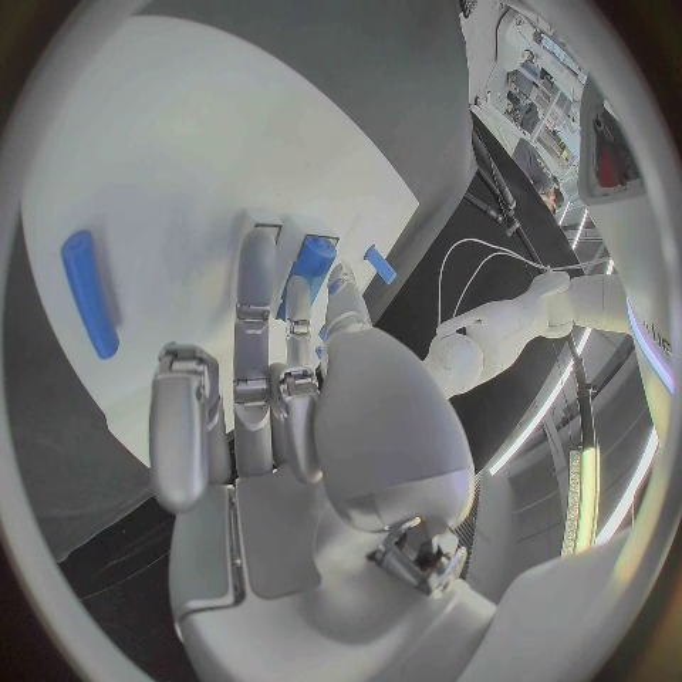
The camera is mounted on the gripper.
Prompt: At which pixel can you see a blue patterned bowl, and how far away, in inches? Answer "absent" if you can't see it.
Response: absent

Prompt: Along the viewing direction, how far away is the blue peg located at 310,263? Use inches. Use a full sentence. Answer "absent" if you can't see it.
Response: The estimated depth of the blue peg located at 310,263 from the camera is 5.0 inches.

